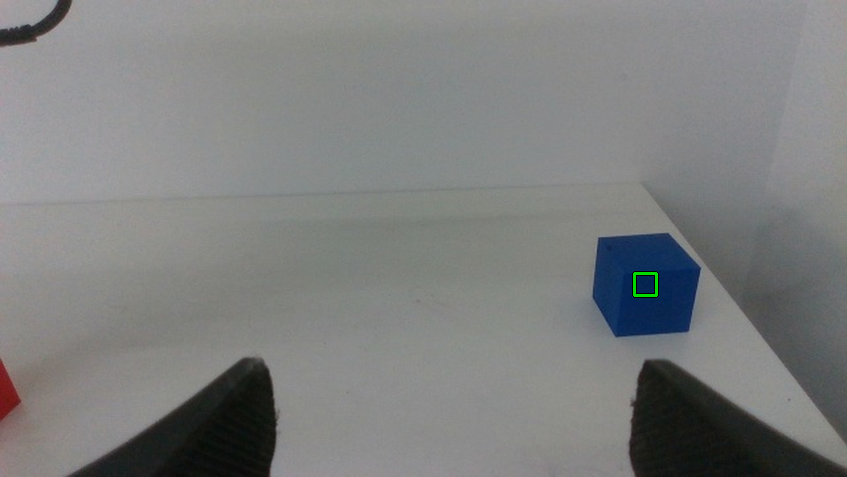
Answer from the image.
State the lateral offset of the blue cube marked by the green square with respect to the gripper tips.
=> 13.4 cm to the right
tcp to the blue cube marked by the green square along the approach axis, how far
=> around 24.8 cm
